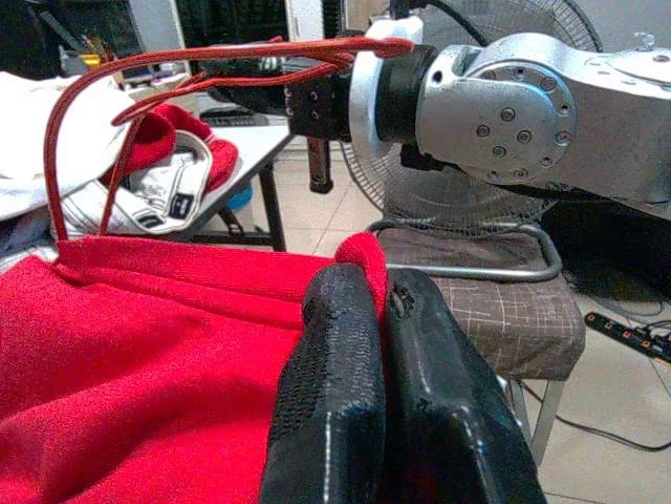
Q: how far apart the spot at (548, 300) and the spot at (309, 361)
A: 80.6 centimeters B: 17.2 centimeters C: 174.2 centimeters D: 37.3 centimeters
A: A: 80.6 centimeters
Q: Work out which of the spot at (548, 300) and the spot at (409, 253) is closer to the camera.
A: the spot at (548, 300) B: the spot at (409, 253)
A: A: the spot at (548, 300)
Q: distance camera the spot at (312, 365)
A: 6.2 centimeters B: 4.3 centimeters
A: A: 6.2 centimeters
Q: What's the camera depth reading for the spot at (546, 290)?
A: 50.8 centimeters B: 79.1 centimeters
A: B: 79.1 centimeters
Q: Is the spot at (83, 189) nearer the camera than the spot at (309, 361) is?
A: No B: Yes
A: A: No
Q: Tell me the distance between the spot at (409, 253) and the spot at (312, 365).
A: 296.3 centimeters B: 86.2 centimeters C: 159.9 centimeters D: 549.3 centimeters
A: B: 86.2 centimeters
